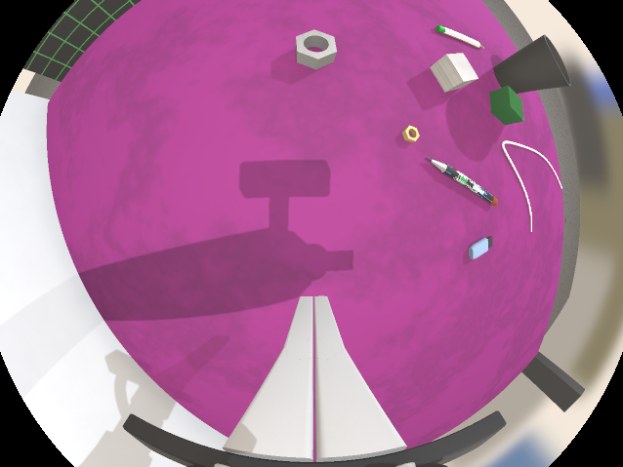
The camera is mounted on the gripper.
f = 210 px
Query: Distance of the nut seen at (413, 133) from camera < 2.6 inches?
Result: no
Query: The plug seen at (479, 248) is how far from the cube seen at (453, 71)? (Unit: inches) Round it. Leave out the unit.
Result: 7
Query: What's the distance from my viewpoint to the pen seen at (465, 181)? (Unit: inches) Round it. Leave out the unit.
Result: 6
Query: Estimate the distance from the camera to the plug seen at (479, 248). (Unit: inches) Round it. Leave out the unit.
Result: 7
